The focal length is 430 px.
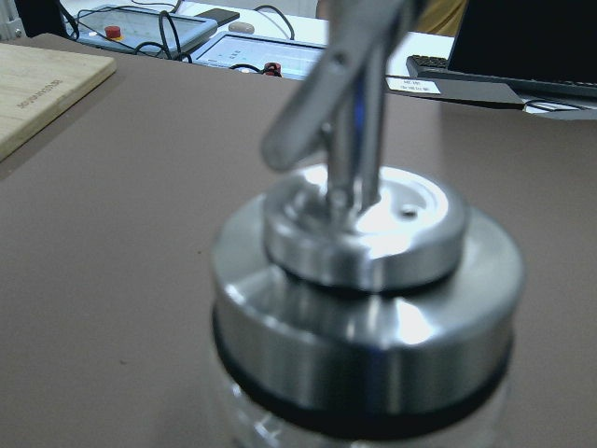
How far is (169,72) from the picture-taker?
1.840 ft

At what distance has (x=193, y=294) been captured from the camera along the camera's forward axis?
0.936ft

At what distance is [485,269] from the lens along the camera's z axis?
0.631ft

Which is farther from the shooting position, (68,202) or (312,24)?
(312,24)

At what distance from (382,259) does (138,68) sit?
517 millimetres

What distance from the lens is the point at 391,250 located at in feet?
0.509

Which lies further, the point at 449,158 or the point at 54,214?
the point at 449,158

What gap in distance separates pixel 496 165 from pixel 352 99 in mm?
348

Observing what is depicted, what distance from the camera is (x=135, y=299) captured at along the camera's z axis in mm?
278

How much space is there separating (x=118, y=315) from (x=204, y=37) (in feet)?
2.595

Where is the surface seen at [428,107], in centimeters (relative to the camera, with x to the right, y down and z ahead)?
(16.3, -14.5, 54.4)

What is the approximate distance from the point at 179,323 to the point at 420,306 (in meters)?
0.162

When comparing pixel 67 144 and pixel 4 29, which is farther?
pixel 4 29

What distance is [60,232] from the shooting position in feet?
1.045

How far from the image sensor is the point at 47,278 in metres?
0.285

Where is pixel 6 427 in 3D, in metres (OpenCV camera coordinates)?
(-0.145, 0.101, 0.211)

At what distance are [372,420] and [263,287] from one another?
2.50 inches

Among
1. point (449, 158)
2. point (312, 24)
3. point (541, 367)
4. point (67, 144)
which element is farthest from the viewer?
point (312, 24)

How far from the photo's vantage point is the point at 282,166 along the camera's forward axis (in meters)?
0.163

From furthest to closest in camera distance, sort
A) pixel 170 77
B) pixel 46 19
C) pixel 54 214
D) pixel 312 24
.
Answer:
pixel 312 24 > pixel 46 19 > pixel 170 77 > pixel 54 214

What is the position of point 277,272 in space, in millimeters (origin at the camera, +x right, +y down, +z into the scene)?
(-9, 20, 172)

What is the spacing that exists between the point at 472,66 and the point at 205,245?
0.443 metres

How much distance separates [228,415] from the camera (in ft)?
0.735
